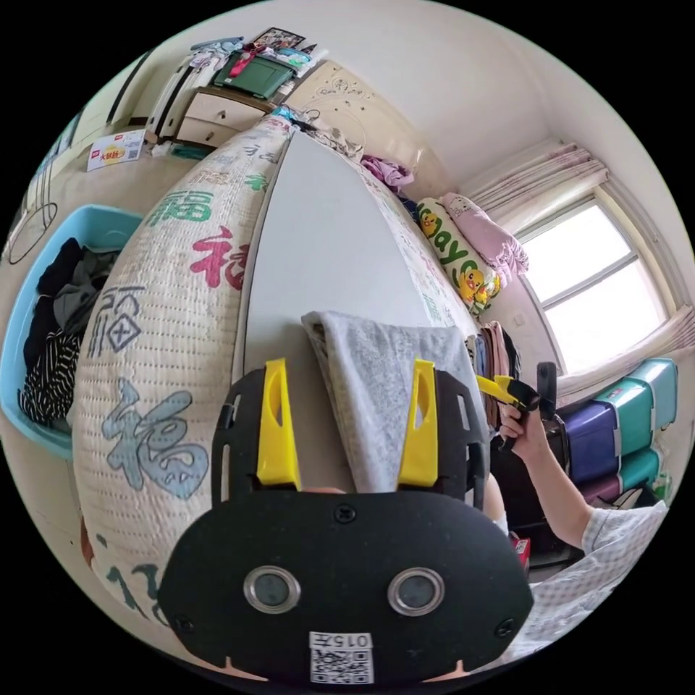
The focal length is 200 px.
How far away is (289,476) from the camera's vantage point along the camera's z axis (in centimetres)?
6.1

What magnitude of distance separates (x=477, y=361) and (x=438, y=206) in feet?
4.712

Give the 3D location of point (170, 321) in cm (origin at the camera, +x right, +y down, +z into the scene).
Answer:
(-16.1, -3.0, 13.6)

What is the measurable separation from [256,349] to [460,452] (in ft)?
0.570

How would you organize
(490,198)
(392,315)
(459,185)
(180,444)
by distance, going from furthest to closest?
(459,185), (490,198), (392,315), (180,444)

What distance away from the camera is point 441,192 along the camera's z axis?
1.789 metres

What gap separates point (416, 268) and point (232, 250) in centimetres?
68.2

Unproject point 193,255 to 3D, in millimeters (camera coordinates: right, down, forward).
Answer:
(-178, -111, 171)

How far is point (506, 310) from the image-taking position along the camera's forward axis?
1483 millimetres

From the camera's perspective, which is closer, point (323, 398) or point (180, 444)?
point (180, 444)

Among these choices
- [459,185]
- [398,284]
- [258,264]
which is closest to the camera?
[258,264]

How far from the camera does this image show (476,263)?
3.761ft

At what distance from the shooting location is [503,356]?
2.213 ft

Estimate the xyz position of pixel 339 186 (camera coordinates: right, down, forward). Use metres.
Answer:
(-0.041, -0.575, 0.555)

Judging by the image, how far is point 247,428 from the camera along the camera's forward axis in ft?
0.240

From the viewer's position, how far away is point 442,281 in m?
1.030

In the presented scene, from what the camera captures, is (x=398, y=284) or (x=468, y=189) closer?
(x=398, y=284)

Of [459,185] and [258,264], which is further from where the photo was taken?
[459,185]

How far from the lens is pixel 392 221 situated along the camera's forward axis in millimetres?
846

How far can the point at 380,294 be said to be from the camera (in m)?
0.382

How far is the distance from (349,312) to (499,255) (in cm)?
134.9

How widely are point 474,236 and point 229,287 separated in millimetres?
1569

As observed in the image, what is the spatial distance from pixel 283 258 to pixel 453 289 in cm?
129.9
